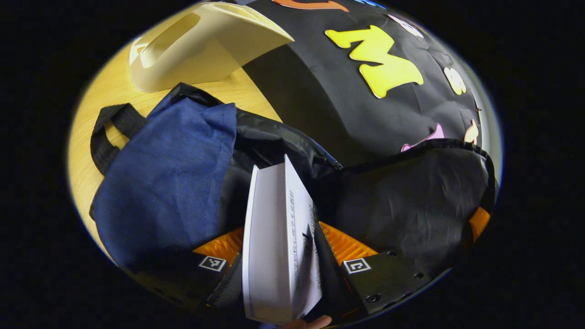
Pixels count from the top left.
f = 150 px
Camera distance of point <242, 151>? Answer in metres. 0.167 metres.
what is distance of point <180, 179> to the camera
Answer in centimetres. 8.9 centimetres.
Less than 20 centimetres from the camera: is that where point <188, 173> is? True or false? True.
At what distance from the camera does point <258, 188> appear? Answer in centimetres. 10.9 centimetres.
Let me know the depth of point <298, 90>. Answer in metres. 0.403 metres.
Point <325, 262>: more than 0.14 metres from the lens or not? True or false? False.
